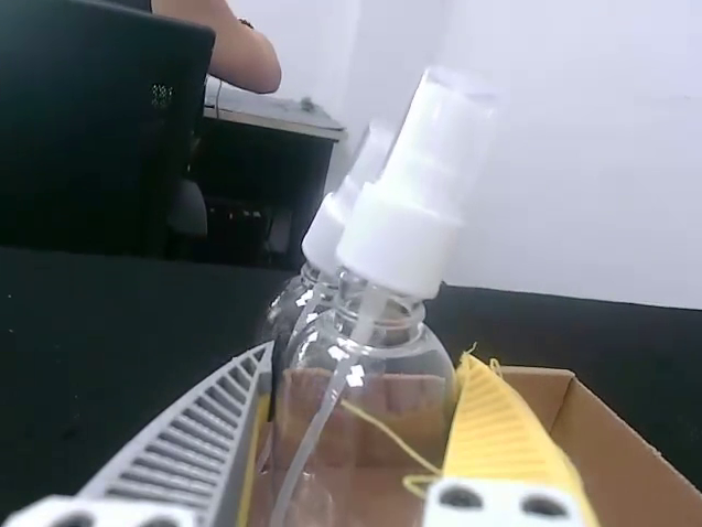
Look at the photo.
camera depth of the capped spray bottle at pixel x=363, y=418 (cm)	10
Euclidean the capped spray bottle at pixel x=363, y=418–pixel x=49, y=322 (cm)	25
3D distance between pixel x=643, y=103 and pixel x=101, y=40 (cm)	85
real distance pixel x=487, y=194 to pixel x=497, y=417 (cm)	117
larger camera distance pixel x=497, y=417 or pixel x=643, y=103	pixel x=643, y=103
camera depth of pixel x=504, y=246 (cm)	115
nearer item, pixel x=101, y=40 vs pixel x=208, y=329	pixel x=208, y=329
